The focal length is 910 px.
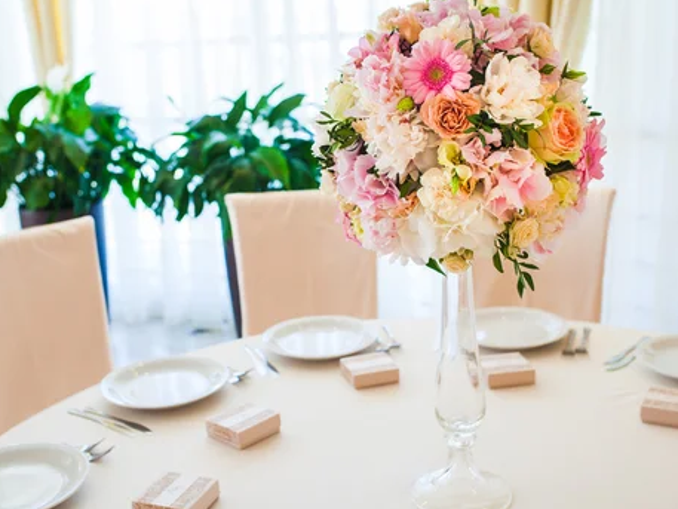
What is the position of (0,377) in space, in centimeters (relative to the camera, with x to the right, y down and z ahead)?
(-72, 26, 192)

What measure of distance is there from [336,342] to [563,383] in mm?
471

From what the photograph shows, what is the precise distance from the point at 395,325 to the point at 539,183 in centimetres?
93

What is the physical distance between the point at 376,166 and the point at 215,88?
2813 mm

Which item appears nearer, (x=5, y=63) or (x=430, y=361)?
(x=430, y=361)

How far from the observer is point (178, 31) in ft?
12.7

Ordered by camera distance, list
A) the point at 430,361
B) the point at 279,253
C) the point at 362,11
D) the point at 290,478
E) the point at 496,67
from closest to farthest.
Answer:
the point at 496,67 → the point at 290,478 → the point at 430,361 → the point at 279,253 → the point at 362,11

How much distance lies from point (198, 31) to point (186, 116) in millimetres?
365

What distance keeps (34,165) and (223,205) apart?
2.54ft

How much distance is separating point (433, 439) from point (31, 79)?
3.35 m

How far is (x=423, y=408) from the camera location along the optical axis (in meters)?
1.54

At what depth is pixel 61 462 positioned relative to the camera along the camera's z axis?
1342 mm

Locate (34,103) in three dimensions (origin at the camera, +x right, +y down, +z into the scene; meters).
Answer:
(-1.41, -0.70, 4.19)

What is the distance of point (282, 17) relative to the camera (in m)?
3.64

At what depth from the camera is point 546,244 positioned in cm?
119

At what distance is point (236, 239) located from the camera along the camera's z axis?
2.38 meters

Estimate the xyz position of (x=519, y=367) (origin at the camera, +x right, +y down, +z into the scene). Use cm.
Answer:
(32, 20, 163)

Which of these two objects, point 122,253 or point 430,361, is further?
point 122,253

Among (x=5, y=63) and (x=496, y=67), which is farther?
(x=5, y=63)

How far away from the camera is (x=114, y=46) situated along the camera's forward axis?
395 centimetres

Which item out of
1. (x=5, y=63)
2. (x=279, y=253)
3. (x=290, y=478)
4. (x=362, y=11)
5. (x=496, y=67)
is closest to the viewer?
(x=496, y=67)

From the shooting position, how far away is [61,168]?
137 inches

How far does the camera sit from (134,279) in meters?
4.25
